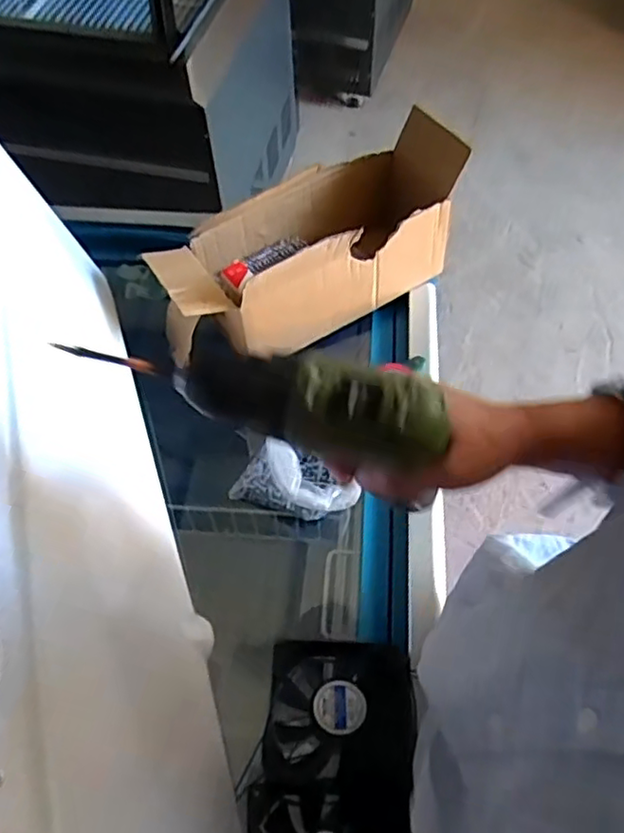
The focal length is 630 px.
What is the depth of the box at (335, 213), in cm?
76.9
